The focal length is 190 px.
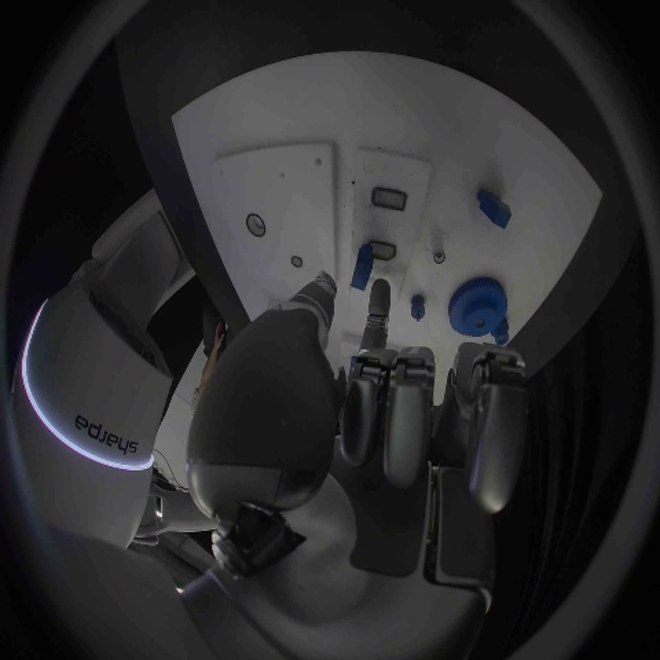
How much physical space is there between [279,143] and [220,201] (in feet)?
0.266

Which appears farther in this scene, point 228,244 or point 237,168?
point 228,244

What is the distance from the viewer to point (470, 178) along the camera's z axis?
9.0 centimetres

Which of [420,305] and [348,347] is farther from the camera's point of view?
[348,347]

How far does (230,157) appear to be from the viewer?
0.116 meters

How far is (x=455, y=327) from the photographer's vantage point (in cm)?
16.9

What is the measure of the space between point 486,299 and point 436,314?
55mm

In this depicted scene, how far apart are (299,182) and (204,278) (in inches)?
9.26

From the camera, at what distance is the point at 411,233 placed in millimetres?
127

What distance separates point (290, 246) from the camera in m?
0.169

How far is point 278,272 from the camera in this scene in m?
0.197

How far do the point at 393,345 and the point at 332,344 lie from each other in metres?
0.091

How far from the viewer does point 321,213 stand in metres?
0.138

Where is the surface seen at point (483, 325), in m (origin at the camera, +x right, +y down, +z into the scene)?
(0.146, -0.004, 0.145)

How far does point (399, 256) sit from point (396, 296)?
0.037 metres

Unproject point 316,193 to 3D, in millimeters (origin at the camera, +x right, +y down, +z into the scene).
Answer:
(-11, -84, 127)

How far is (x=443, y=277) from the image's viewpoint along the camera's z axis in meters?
0.151

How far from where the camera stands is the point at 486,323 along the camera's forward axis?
5.59 inches

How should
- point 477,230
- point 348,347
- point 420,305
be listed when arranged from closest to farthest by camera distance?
point 477,230, point 420,305, point 348,347

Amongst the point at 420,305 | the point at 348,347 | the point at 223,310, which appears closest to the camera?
the point at 420,305

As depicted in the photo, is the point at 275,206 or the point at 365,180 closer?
the point at 365,180

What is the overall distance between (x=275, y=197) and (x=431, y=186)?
121mm

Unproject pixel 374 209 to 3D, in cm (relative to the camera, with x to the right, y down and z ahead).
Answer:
(3.1, -7.1, 12.4)
